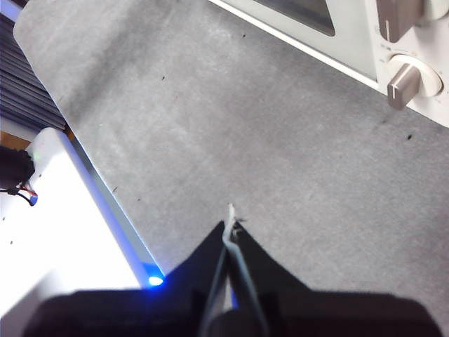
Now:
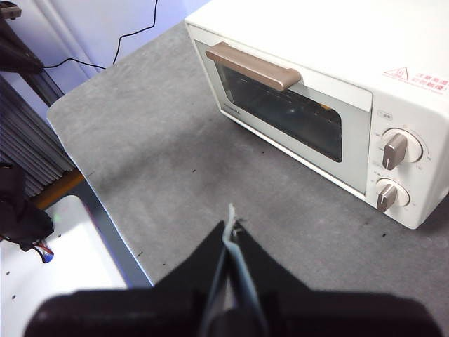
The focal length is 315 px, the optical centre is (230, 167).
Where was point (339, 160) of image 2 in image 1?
[332, 33]
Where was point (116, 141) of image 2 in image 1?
[80, 53]
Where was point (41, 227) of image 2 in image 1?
[21, 169]
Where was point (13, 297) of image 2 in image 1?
[11, 242]
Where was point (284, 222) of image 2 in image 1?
[271, 134]
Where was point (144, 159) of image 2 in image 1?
[110, 72]
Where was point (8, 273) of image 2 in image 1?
[3, 219]
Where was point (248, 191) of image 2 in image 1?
[227, 96]
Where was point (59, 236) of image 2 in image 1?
[40, 175]
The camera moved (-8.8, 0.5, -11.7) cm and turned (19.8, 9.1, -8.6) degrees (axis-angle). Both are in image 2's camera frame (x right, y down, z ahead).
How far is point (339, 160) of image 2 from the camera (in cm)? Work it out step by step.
Match in image 1: (332, 33)
Lens distortion: small
Corrected for the turn = (332, 33) rotated by (-19.8, -9.1, 8.6) degrees = (283, 163)
Disparity in x = 283 − 339 = -56 px
Pixels from centre = 283 − 230 = 53 px
Depth = (focal length × move right − pixels from centre × move ahead) ÷ disparity = (315 × (-8.8) − 53 × (-11.7)) ÷ (-56) = (-2772 − (-620.1)) ÷ (-56) = -2151.9 ÷ (-56) = 38.4 cm
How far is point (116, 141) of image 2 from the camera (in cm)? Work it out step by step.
Match in image 1: (80, 53)
Lens distortion: small
Corrected for the turn = (80, 53) rotated by (-19.8, -9.1, 8.6) degrees = (39, 137)
Disparity in x = 39 − 116 = -77 px
Pixels from centre = 39 − 230 = -191 px
Depth = (focal length × move right − pixels from centre × move ahead) ÷ disparity = (315 × (-8.8) − (-191) × (-11.7)) ÷ (-77) = (-2772 − 2234.7) ÷ (-77) = -5006.7 ÷ (-77) = 65.0 cm
